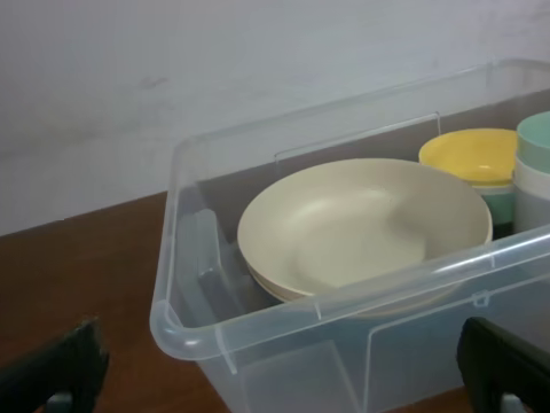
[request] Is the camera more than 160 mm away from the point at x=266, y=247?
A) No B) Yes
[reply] B) Yes
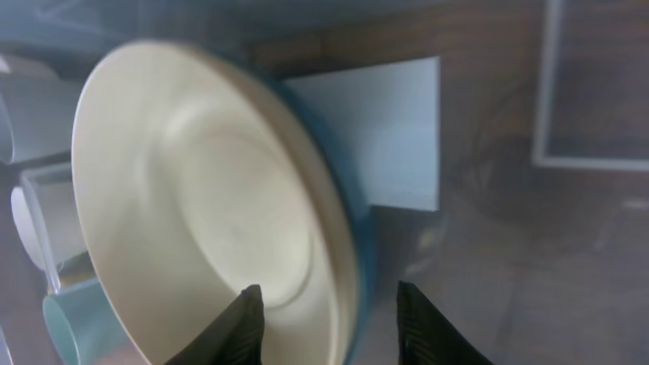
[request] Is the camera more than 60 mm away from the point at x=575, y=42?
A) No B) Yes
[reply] B) Yes
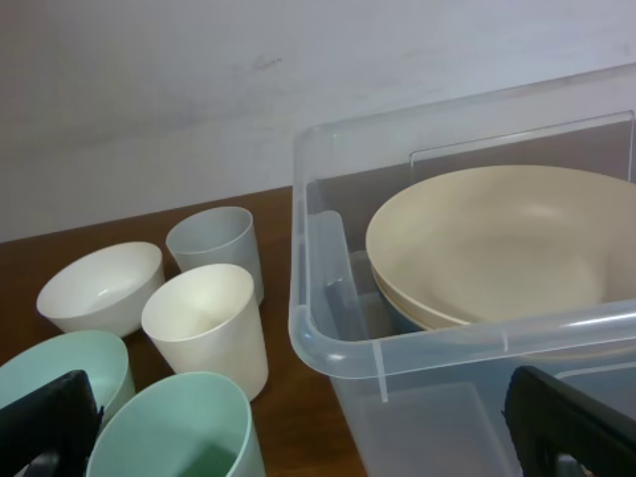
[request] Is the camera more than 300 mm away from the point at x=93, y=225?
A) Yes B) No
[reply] A) Yes
